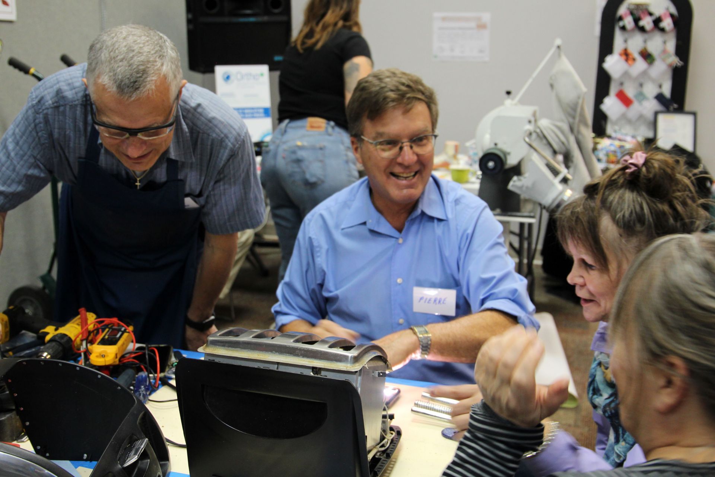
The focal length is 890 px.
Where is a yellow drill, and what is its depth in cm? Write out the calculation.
Position in the image: (62, 338)
Endpoints: (38, 357), (94, 313)
Span in the image = sqrt((94 - 38)^2 + (357 - 313)^2) = 71 px
True span ≈ 13.3 cm
Distance from the camera = focal length * true span / span in the image = 890 * 13.3 / 71 = 166.7 cm
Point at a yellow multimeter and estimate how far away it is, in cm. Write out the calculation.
Position in the image: (110, 346)
Endpoints: (92, 363), (132, 326)
Span in the image = sqrt((132 - 92)^2 + (363 - 326)^2) = 54 px
True span ≈ 10.1 cm
Distance from the camera = focal length * true span / span in the image = 890 * 10.1 / 54 = 166.5 cm
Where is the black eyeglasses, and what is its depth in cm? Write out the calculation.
Position in the image: (135, 132)
Endpoints: (97, 129), (174, 125)
Span in the image = sqrt((174 - 97)^2 + (129 - 125)^2) = 77 px
True span ≈ 14.9 cm
Distance from the camera = focal length * true span / span in the image = 890 * 14.9 / 77 = 172.2 cm
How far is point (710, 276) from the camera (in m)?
1.10
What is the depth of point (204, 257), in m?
2.12
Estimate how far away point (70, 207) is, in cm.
202.0
